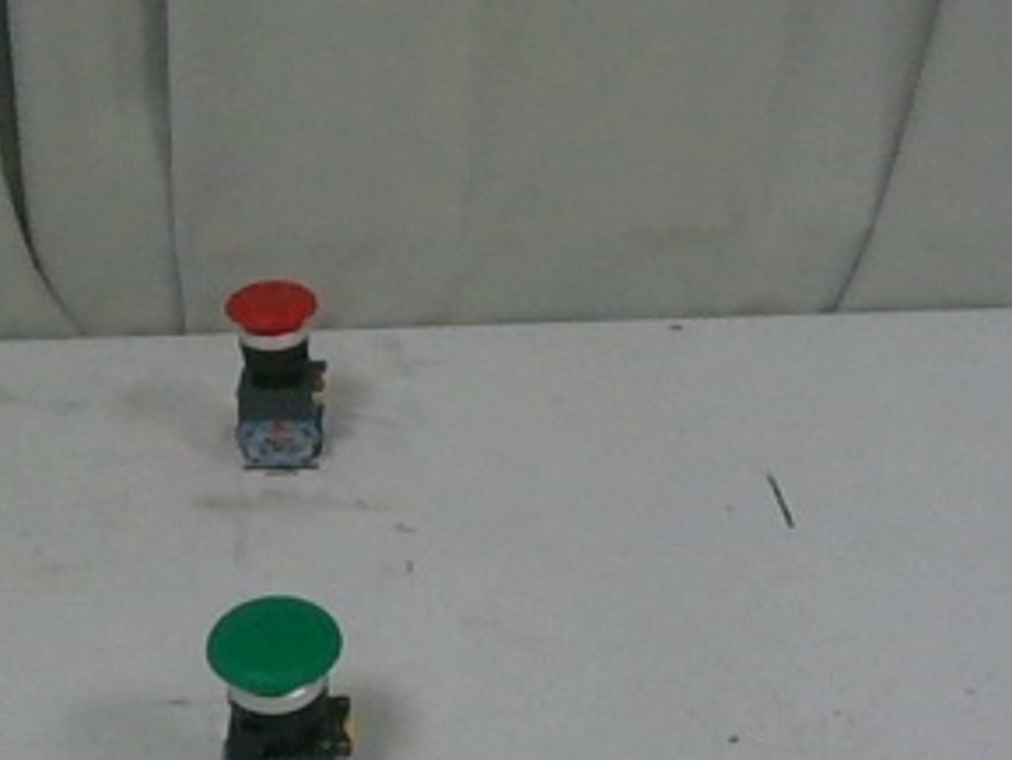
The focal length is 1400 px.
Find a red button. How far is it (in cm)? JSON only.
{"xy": [267, 306], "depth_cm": 57.5}
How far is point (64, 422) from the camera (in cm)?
63.7
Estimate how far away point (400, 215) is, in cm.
66.3
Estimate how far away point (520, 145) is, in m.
0.642
